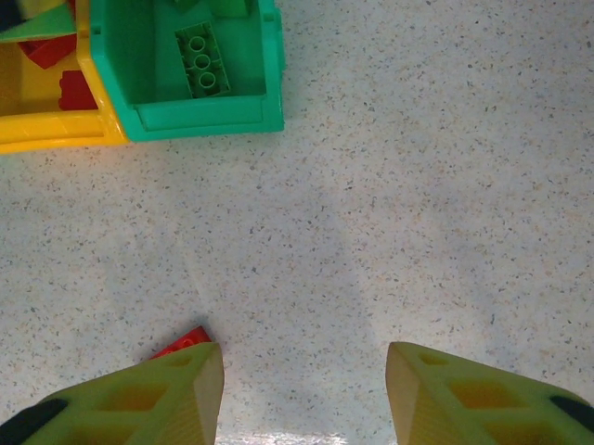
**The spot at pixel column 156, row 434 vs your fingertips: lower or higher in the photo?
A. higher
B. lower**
B. lower

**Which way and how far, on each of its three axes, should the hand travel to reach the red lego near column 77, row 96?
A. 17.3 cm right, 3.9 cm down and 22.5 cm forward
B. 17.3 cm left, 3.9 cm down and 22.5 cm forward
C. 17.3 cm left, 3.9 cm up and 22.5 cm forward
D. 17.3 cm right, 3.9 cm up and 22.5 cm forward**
C. 17.3 cm left, 3.9 cm up and 22.5 cm forward

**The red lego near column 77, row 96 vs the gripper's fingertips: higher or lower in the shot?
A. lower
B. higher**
B. higher

